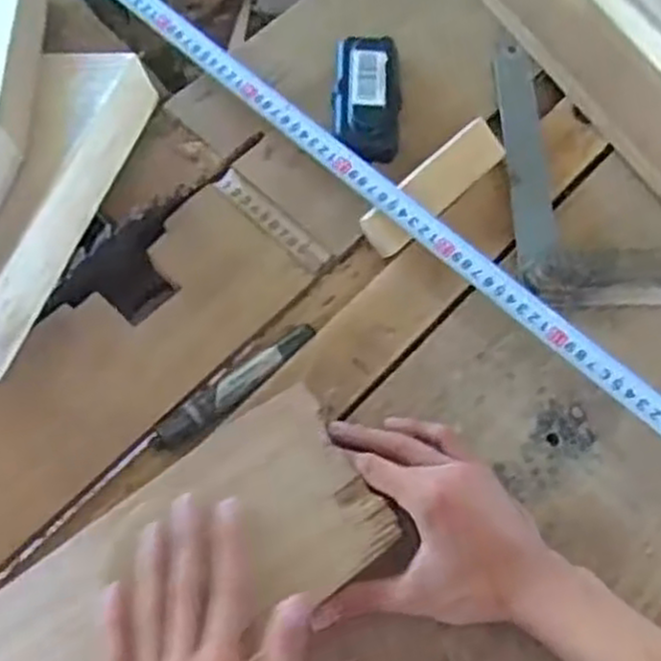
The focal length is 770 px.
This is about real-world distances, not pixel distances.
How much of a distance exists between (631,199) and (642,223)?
2.4 centimetres

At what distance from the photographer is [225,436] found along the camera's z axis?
0.473 meters

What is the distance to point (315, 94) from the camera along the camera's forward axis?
0.612 meters

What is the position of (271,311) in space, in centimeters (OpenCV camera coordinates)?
(-4.3, -1.4, 56.1)

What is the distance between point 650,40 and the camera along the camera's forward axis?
617mm

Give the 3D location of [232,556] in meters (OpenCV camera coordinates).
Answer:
(-0.056, 0.129, 0.432)

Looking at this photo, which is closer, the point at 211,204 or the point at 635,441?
the point at 635,441

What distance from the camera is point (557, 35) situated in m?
0.618

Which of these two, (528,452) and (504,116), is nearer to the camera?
(528,452)

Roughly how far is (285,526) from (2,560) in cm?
18.8

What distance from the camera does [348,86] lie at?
23.72 inches

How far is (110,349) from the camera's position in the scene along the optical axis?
53.8 centimetres

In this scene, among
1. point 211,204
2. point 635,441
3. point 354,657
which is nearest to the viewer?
point 354,657

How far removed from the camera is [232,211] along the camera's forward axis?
1.914ft

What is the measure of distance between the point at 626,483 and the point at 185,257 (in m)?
0.349

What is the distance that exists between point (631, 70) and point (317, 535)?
0.429m

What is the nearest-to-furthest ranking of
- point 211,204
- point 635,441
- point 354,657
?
point 354,657, point 635,441, point 211,204

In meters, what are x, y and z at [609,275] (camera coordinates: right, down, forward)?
(0.195, -0.038, 0.536)

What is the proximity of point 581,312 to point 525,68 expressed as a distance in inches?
8.69

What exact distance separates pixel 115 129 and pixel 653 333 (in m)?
0.411

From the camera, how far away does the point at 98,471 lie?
0.510 meters

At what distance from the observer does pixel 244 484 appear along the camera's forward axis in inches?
17.95

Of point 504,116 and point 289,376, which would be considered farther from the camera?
point 504,116
